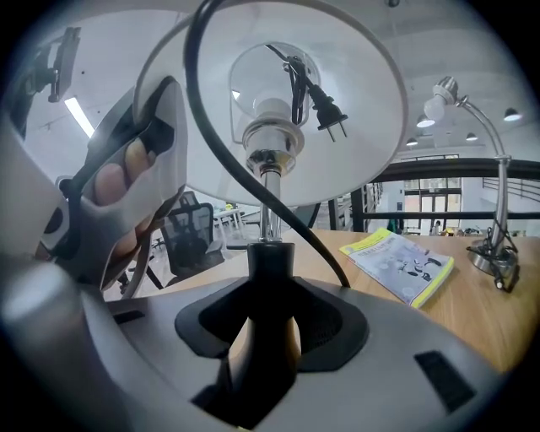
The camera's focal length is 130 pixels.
What is the direct line distance between the surface at (205, 265) and the dark stem at (268, 254)?
115.5 centimetres
What's the camera depth reading for the dark stem at (268, 254)?
9.2 centimetres
Give me the depth of the surface at (305, 232).
9.1 centimetres
i need the depth for the surface at (384, 244)
30.4 centimetres
Tell me the distance from the viewpoint to the surface at (205, 265).
100.8 centimetres
How far does the camera sit from the surface at (193, 202)?
101.7 centimetres
In this picture, how far from the camera is the surface at (387, 175)?
44.9 centimetres
need distance the surface at (337, 236) to the surface at (193, 202)
111.1 centimetres
